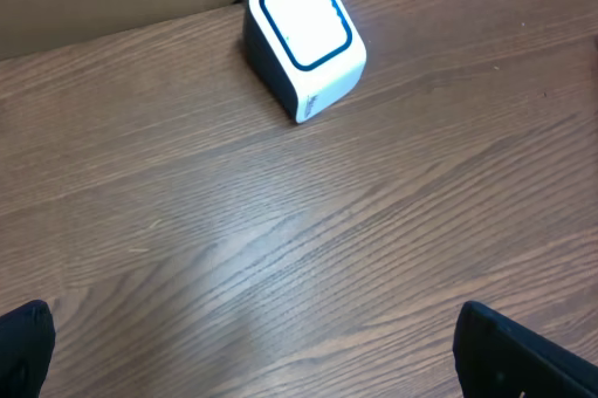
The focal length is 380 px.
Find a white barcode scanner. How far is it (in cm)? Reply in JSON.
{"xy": [306, 48], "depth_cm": 35.2}
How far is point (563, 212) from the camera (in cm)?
41.0
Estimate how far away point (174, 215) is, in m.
0.369
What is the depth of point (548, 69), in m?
0.462
